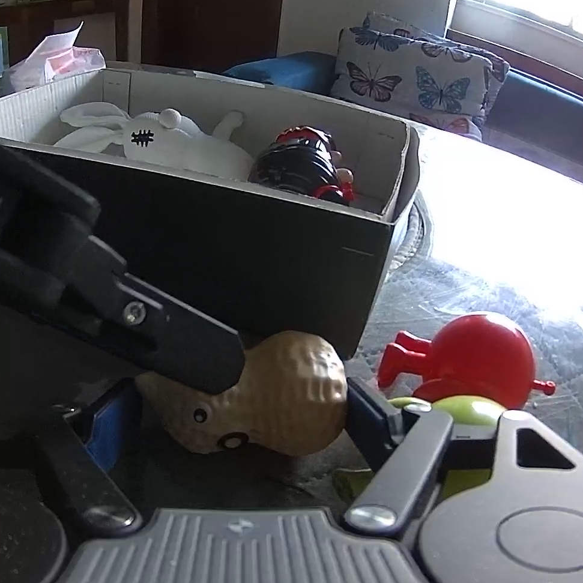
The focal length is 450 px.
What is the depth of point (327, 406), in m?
0.124
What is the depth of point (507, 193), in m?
0.397
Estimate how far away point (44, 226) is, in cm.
6.3
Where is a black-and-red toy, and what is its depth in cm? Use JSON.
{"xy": [301, 163], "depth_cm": 24.9}
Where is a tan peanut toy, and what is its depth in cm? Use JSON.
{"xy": [276, 403], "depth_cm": 12.5}
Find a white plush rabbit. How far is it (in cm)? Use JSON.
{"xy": [169, 140], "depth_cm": 29.7}
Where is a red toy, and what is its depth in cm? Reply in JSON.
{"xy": [474, 355], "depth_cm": 15.3}
